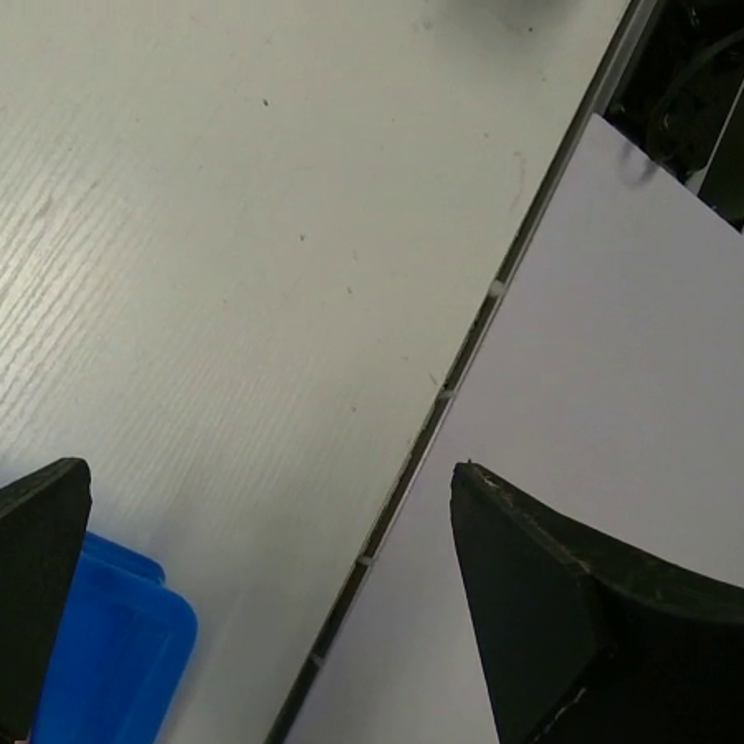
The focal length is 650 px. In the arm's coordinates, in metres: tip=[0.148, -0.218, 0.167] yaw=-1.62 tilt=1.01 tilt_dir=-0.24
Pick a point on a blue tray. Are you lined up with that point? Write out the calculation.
Blue tray: at (80, 715)
Where the gripper would land, going straight down: (183, 470)
Error right in the picture ≈ -0.043 m
Error up in the picture ≈ -0.105 m
Picture right, in the arm's axes = (cos(yaw), sin(yaw)) = (cos(-1.62), sin(-1.62)) = (-0.049, -0.999)
Picture up, in the arm's axes = (-sin(yaw), cos(yaw)) = (0.999, -0.049)
Move = error right * picture right + error up * picture up = -0.043 * (-0.049, -0.999) + (-0.105) * (0.999, -0.049) = (-0.103, 0.048) m
New position = tip + move = (0.148, -0.218) + (-0.103, 0.048) = (0.045, -0.170) m
Distance to move = sqrt((-0.103)^2 + 0.048^2) = 0.114 m
Lined up (within 0.02 m)? 0.114 >= 0.02, so no
